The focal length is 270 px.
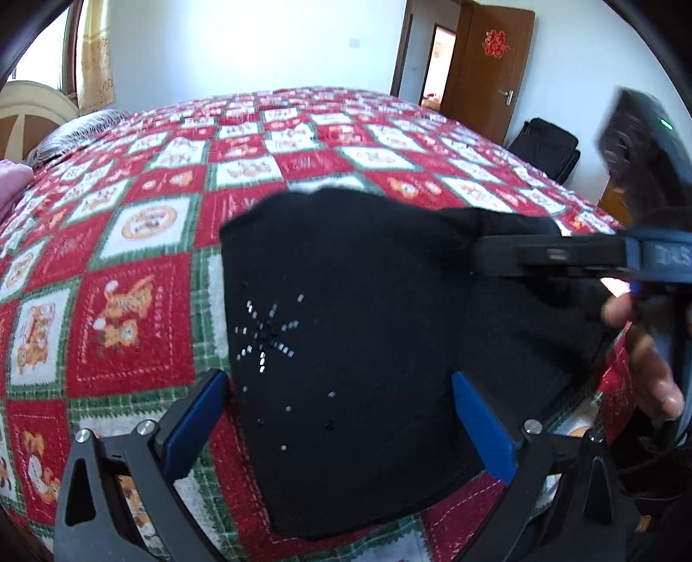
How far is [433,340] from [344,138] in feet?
1.243

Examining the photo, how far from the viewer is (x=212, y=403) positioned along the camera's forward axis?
0.293 ft

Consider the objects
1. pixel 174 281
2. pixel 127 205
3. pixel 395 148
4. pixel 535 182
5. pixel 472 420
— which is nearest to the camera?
pixel 472 420

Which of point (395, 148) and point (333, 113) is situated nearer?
point (395, 148)

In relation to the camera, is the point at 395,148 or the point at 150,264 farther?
the point at 395,148

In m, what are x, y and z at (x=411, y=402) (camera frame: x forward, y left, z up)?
(0.096, -0.029, -0.043)

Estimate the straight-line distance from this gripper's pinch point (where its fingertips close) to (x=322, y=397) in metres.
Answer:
0.033

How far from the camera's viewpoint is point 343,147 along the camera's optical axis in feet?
1.115

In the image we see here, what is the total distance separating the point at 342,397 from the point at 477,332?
0.074 metres

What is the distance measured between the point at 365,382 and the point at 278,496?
0.058 meters

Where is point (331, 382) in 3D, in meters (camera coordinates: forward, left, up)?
(0.102, 0.003, -0.035)

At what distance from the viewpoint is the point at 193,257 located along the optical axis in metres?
0.157

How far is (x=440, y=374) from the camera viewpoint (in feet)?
0.339

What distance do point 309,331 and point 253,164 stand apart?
25.5cm

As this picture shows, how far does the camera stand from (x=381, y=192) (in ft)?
0.789

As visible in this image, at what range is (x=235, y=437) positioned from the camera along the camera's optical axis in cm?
9.6

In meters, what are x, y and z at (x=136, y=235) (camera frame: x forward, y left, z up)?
(0.161, 0.159, 0.047)

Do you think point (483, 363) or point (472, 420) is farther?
point (483, 363)

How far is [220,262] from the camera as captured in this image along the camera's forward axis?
158 mm

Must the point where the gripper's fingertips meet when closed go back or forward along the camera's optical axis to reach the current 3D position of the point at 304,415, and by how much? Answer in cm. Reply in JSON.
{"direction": "back", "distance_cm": 3.6}

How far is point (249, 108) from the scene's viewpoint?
1.835 ft

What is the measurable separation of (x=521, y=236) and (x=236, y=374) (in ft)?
0.469

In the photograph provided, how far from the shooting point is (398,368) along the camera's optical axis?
10.4 cm

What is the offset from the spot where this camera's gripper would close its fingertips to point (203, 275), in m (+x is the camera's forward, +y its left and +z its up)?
(0.018, 0.083, 0.047)

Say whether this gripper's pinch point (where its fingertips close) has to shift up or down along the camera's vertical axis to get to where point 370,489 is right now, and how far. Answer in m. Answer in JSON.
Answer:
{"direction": "down", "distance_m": 0.035}

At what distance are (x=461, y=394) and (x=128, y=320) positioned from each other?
175 mm

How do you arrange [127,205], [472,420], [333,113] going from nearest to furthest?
1. [472,420]
2. [127,205]
3. [333,113]
